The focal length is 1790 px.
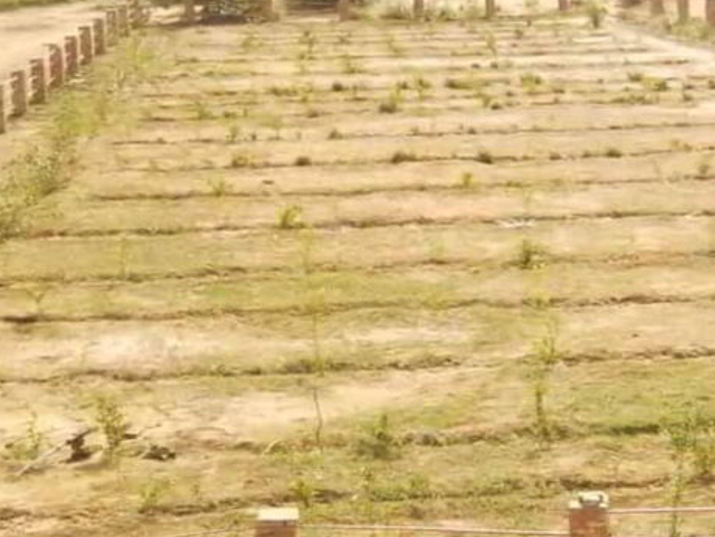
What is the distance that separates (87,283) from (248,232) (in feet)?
7.03

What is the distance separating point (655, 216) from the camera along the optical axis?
16.8 m

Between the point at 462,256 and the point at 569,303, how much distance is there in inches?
67.5

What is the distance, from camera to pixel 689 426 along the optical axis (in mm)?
10906

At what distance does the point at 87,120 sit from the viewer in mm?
21798

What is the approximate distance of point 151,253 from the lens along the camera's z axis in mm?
15689

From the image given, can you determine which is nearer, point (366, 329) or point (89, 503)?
point (89, 503)

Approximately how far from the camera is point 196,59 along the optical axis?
27.7 meters

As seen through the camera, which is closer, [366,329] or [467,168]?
[366,329]

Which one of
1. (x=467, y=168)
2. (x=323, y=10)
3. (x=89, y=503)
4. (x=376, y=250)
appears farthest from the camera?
(x=323, y=10)

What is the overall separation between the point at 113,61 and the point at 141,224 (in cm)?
1131

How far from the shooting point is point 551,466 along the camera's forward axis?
34.7ft

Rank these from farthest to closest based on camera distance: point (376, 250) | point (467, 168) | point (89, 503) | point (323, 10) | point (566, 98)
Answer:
1. point (323, 10)
2. point (566, 98)
3. point (467, 168)
4. point (376, 250)
5. point (89, 503)

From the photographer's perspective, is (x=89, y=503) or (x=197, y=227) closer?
(x=89, y=503)

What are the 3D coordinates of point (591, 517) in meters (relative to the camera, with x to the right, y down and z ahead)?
(1.12, 1.19, 8.54)

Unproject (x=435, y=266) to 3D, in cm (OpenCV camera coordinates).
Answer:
(66, -2, 1525)

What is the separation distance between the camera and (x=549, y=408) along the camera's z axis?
11.5m

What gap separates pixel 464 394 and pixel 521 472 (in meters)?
1.47

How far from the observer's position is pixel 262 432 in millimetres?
11299

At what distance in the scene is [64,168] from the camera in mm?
19015

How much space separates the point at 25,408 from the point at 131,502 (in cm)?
192

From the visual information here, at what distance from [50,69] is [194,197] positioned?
792 centimetres

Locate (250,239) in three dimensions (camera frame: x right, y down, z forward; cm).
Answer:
(-96, -26, 1624)
